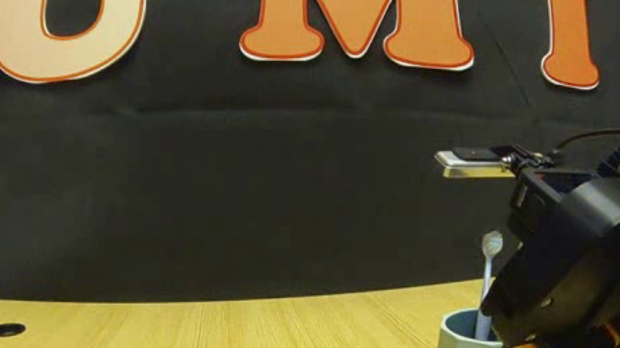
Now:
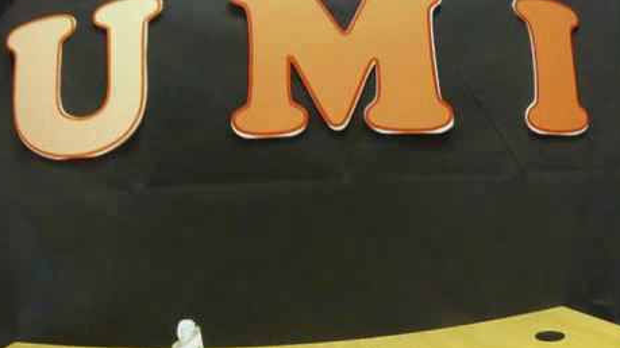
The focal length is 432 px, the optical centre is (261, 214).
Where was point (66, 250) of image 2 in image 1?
[41, 186]
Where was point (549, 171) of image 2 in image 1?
[562, 122]
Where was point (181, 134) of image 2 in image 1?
[181, 54]
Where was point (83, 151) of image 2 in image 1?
[66, 73]
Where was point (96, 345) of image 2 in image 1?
[71, 300]
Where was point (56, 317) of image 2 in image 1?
[25, 265]
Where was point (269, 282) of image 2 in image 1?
[272, 225]
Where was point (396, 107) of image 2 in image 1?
[416, 40]
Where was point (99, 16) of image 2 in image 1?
out of view
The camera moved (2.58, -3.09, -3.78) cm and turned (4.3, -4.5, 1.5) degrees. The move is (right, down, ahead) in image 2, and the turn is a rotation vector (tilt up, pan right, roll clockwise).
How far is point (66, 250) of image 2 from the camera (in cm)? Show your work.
In image 1: (41, 186)
Lens distortion: too large to triangulate
Estimated depth: about 33.2 cm
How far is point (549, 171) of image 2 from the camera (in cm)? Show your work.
In image 1: (562, 122)
Lens distortion: too large to triangulate
Estimated depth: about 33.1 cm
